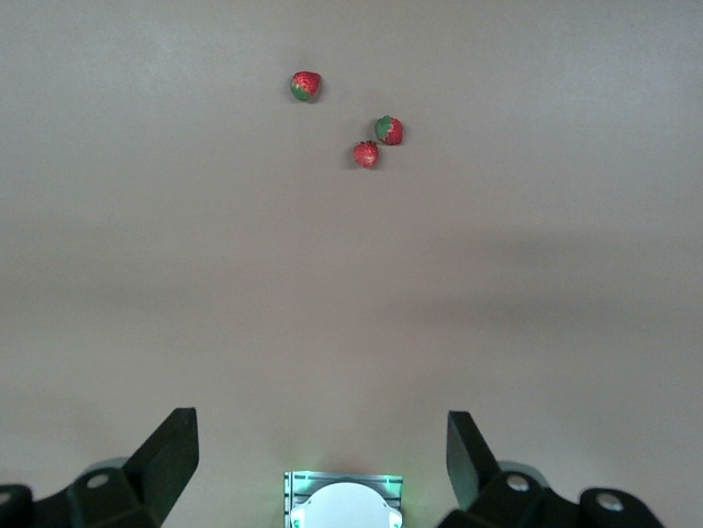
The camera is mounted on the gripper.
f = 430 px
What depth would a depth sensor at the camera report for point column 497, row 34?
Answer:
49.5 centimetres.
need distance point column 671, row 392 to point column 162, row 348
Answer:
77.3 centimetres.
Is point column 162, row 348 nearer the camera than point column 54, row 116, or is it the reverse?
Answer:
Point column 54, row 116.
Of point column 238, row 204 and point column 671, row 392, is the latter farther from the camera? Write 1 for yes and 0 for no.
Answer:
1
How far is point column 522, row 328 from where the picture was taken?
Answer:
61.2 centimetres.
